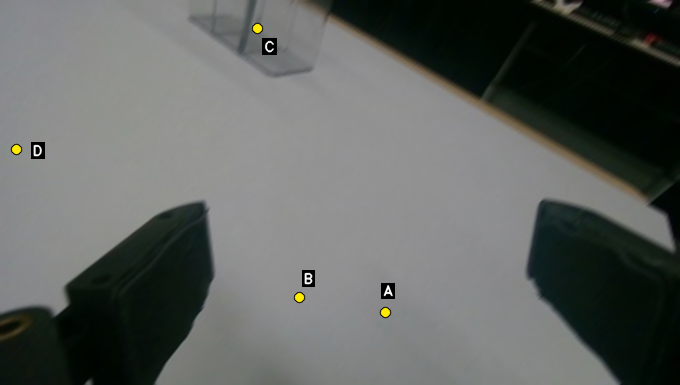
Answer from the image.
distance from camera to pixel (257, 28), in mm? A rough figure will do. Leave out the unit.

299

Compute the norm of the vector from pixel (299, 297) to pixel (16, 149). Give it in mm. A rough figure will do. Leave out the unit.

153

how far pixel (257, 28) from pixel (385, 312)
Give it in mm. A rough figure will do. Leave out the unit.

256

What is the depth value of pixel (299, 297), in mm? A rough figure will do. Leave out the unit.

157

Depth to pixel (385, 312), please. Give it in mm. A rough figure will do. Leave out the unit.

166

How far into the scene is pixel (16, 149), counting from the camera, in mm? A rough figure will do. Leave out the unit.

167

